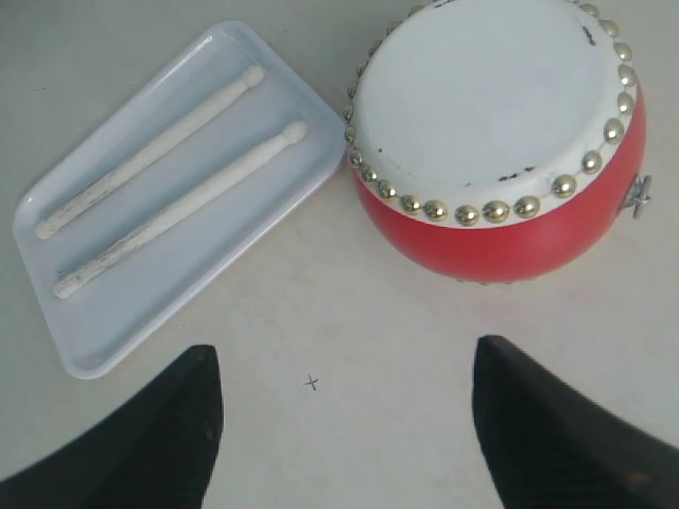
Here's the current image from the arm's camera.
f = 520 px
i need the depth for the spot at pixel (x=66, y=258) 0.418 metres
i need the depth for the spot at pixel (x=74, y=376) 0.375 metres
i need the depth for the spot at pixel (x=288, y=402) 0.310 metres
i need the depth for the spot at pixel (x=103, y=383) 0.364 metres
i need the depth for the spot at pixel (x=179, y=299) 0.354 metres
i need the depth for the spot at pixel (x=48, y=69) 0.514 metres
